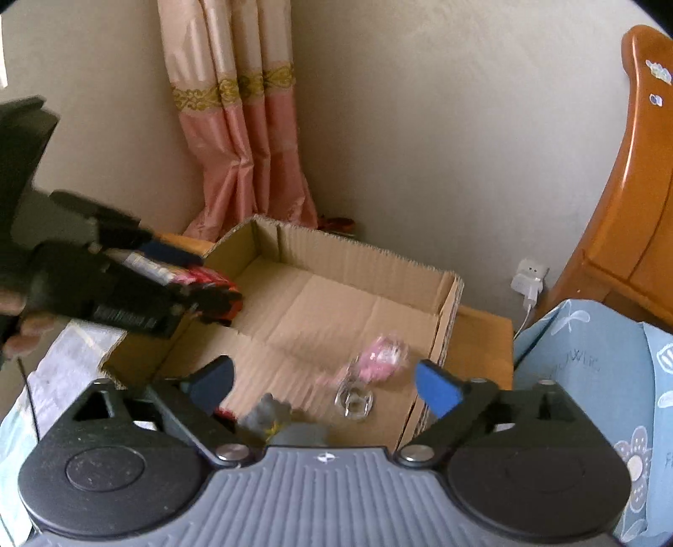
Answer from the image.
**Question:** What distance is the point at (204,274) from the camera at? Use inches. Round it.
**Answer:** It's about 8 in away.

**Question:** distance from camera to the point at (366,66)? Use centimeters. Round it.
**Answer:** About 60 cm.

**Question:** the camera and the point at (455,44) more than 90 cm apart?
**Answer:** No

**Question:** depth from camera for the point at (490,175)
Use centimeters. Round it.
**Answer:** 63 cm or so.

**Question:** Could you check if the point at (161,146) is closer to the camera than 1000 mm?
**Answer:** Yes

